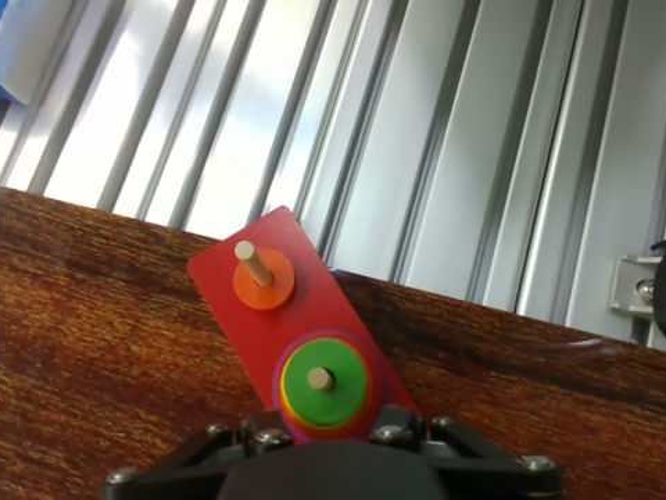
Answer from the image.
Depth reading at the spot at (591, 234)? Say it as you would aloud. Answer: Three hundred twenty millimetres.
Tell me if the spot at (22, 43) is nearer to the camera than 600 millimetres. Answer: Yep.
Work out how much farther the spot at (193, 31) lies from the camera than the spot at (250, 346) does. Say it as you would aloud. Answer: Sixty-four millimetres.
From the camera, how far is the spot at (211, 231)? Say it as you would aloud. Answer: Three hundred thirty-one millimetres.
